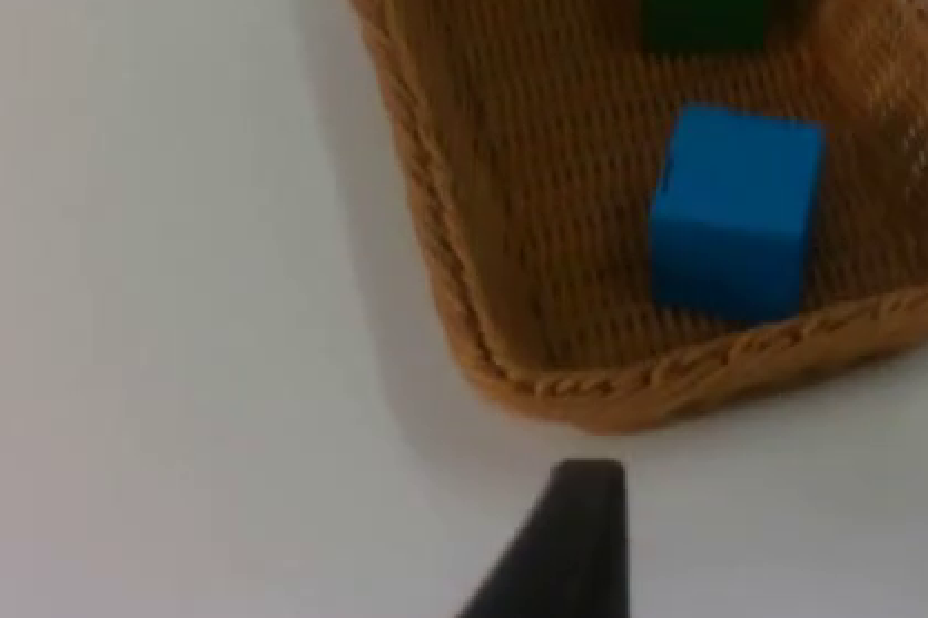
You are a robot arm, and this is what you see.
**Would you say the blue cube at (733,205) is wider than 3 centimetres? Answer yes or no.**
Yes.

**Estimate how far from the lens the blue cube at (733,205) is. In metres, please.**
It's 0.429 metres away.

